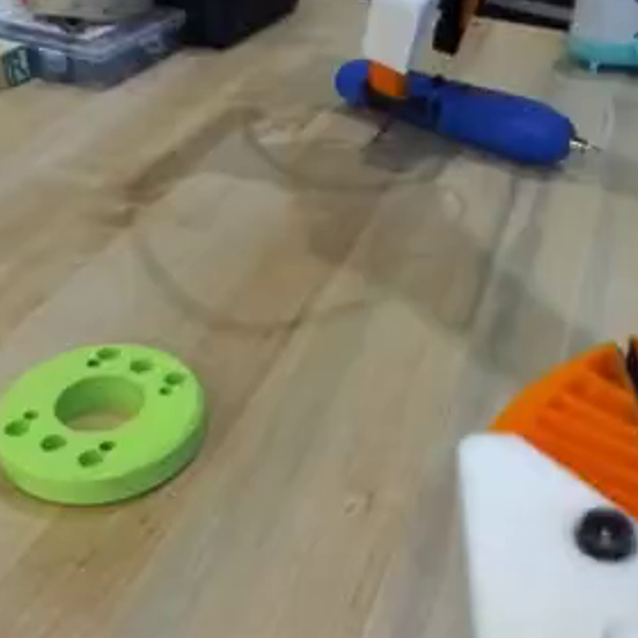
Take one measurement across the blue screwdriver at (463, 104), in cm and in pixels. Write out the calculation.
True size ~ 4.1 cm
Edges: (452, 137), (470, 85)
Size in pixels = sqrt((470 - 452)**2 + (137 - 85)**2) = 55 px
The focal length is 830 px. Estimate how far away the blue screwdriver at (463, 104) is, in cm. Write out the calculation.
Depth = focal length * true size / size in pixels = 830 * 4.1 / 55 = 61.9 cm
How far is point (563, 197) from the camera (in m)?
0.60
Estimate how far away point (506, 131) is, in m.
0.62
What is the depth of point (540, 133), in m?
0.61
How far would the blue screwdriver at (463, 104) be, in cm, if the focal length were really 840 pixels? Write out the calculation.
Depth = focal length * true size / size in pixels = 840 * 4.1 / 55 = 62.6 cm
